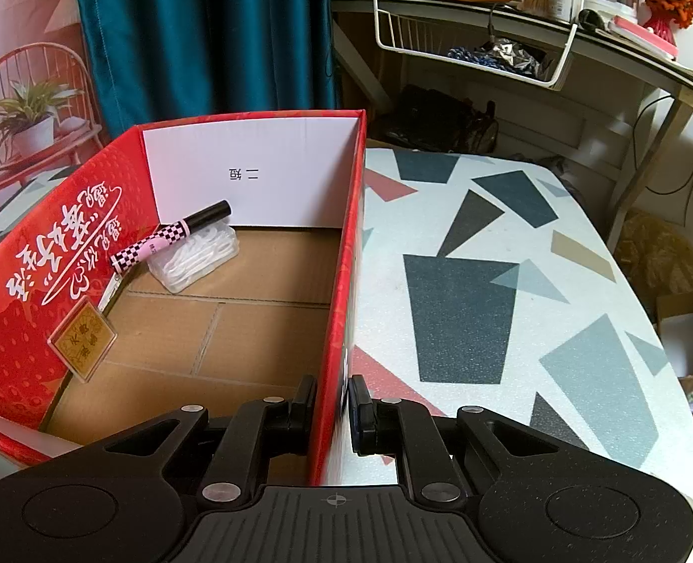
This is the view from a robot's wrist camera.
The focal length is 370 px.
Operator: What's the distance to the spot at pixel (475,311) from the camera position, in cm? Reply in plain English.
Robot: The spot at pixel (475,311) appears at a camera distance of 30.8 centimeters.
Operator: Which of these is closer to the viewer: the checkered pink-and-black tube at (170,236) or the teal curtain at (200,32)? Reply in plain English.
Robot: Between the teal curtain at (200,32) and the checkered pink-and-black tube at (170,236), the nearer to the camera turns out to be the checkered pink-and-black tube.
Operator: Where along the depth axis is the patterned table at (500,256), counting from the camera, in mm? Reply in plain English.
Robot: The camera sees the patterned table at (500,256) at a depth of 365 millimeters.
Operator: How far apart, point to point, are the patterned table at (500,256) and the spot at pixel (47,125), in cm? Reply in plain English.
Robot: The vector from the patterned table at (500,256) to the spot at pixel (47,125) has a length of 120.1 centimeters.
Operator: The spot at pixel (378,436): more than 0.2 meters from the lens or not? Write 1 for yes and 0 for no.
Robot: 0
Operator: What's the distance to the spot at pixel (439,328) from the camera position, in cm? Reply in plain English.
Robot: Looking through the camera, the spot at pixel (439,328) is about 29.3 centimeters away.
